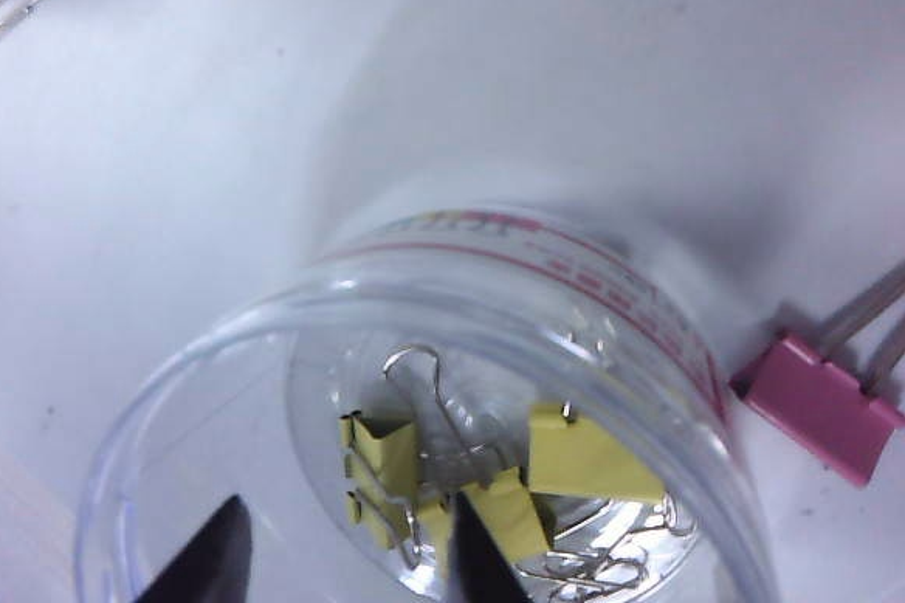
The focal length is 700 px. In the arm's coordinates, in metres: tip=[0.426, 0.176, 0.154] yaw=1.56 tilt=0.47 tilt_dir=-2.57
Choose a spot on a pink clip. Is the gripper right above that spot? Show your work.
Pink clip: pixel (828, 402)
Going straight down, the gripper lands at: (456, 358)
Error right in the picture: about 0.071 m
Error up in the picture: about 0.002 m
Picture right, in the arm's axes = (cos(yaw), sin(yaw)) = (cos(1.56), sin(1.56)) = (0.011, 1.000)
Picture up, in the arm's axes = (-sin(yaw), cos(yaw)) = (-1.000, 0.011)
Move = error right * picture right + error up * picture up = 0.071 * (0.011, 1.000) + 0.002 * (-1.000, 0.011) = (-0.001, 0.071) m
Goal = tip + move = (0.426, 0.176) + (-0.001, 0.071) = (0.425, 0.247) m
Length of the move = sqrt((-0.001)^2 + 0.071^2) = 0.071 m
Lined up (within 0.02 m)? 0.071 >= 0.02, so no
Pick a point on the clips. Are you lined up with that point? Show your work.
Clips: pixel (510, 516)
Going straight down, the gripper lands at: (456, 358)
Error right in the picture: about 0.013 m
Error up in the picture: about -0.032 m
Picture right, in the arm's axes = (cos(yaw), sin(yaw)) = (cos(1.56), sin(1.56)) = (0.011, 1.000)
Picture up, in the arm's axes = (-sin(yaw), cos(yaw)) = (-1.000, 0.011)
Move = error right * picture right + error up * picture up = 0.013 * (0.011, 1.000) + (-0.032) * (-1.000, 0.011) = (0.032, 0.013) m
Goal = tip + move = (0.426, 0.176) + (0.032, 0.013) = (0.458, 0.189) m
Length of the move = sqrt(0.032^2 + 0.013^2) = 0.035 m
Lined up (within 0.02 m)? 0.035 >= 0.02, so no
